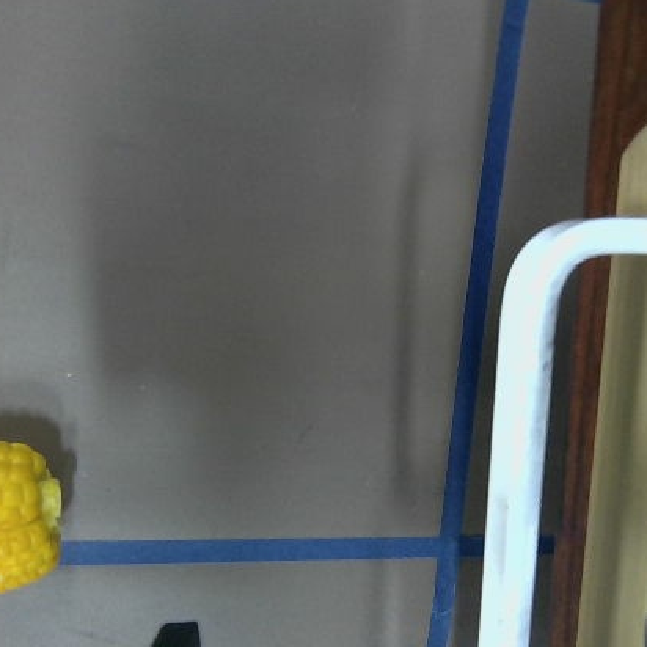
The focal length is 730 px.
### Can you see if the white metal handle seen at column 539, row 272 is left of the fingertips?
No.

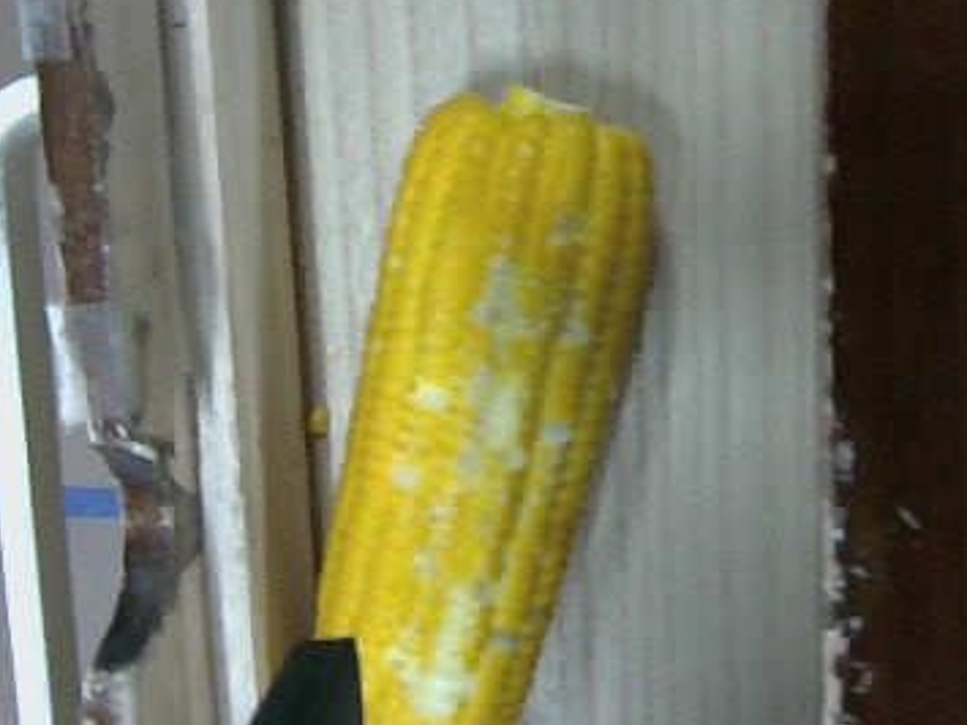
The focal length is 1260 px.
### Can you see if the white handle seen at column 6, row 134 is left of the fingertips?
Yes.

